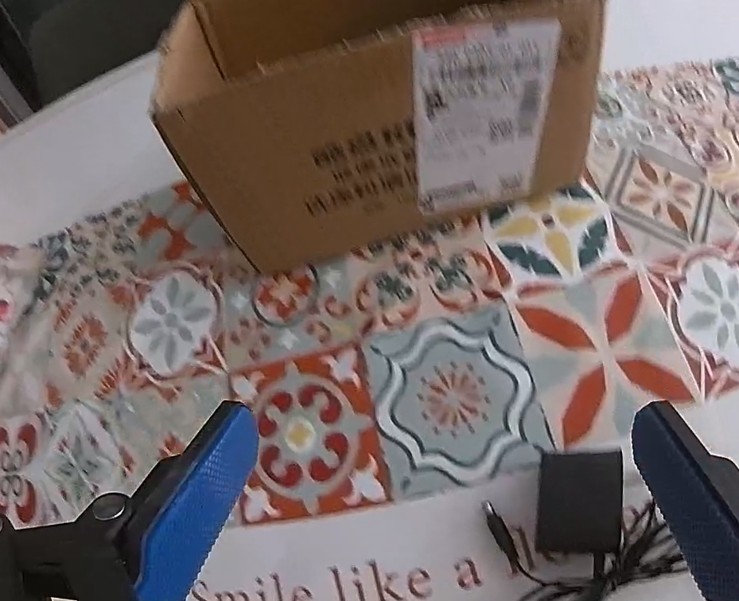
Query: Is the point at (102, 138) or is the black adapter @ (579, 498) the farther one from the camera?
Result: point at (102, 138)
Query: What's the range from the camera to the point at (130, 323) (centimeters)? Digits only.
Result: 35.1
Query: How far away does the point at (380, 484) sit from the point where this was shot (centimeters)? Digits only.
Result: 25.8
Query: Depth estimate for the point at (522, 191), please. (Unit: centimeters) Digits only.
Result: 30.4
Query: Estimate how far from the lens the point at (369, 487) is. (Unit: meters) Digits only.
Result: 0.258
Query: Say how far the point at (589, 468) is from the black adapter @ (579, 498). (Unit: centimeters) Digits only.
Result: 1.5
